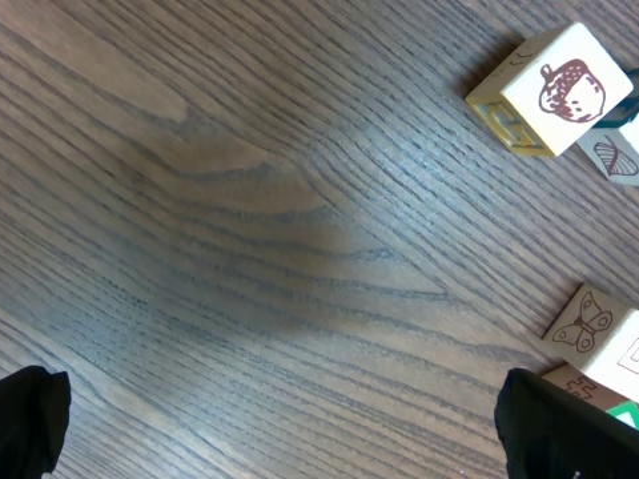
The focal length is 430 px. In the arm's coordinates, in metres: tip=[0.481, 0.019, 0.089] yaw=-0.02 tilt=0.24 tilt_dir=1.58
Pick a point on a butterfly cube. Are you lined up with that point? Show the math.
Butterfly cube: pixel (621, 346)
Where the gripper would land: (267, 273)
Gap right in the picture ≈ 0.131 m
Gap up in the picture ≈ -0.017 m
Picture right, in the arm's axes = (cos(yaw), sin(yaw)) = (cos(-0.02), sin(-0.02)) = (1.000, -0.020)
Picture up, in the arm's axes = (-sin(yaw), cos(yaw)) = (0.020, 1.000)
Move = gap right · picture right + gap up · picture up = 0.131 · (1.000, -0.020) + (-0.017) · (0.020, 1.000) = (0.131, -0.020) m
Target = tip + move = (0.481, 0.019) + (0.131, -0.020) = (0.612, -0.001) m
Length of the move = √(0.131² + (-0.020)²) = 0.133 m
Lined up (within 0.02 m)? 0.133 ≥ 0.02, so no
